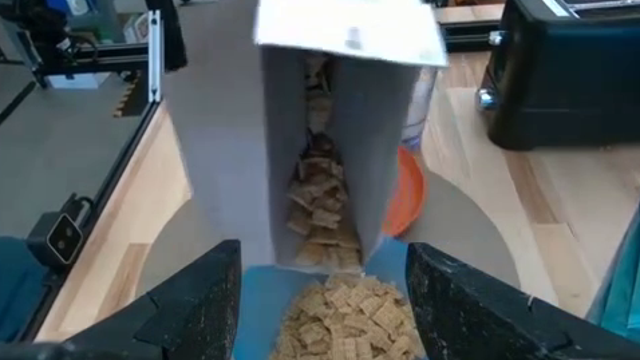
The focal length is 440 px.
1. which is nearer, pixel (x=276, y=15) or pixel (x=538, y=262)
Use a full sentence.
Of pixel (x=276, y=15) and pixel (x=538, y=262), the shallower in depth is pixel (x=276, y=15).
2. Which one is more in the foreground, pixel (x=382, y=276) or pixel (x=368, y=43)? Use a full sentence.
Between pixel (x=382, y=276) and pixel (x=368, y=43), the one closer to the camera is pixel (x=368, y=43).
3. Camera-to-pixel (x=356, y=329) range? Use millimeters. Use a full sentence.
From the lens, pixel (x=356, y=329) is about 361 mm away.
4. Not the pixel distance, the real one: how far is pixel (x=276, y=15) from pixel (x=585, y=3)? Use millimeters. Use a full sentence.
A straight line from pixel (x=276, y=15) to pixel (x=585, y=3) would be 504 mm long.
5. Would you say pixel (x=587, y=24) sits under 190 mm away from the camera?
no
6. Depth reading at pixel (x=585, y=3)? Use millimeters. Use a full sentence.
The distance from the camera to pixel (x=585, y=3) comes out to 499 mm.
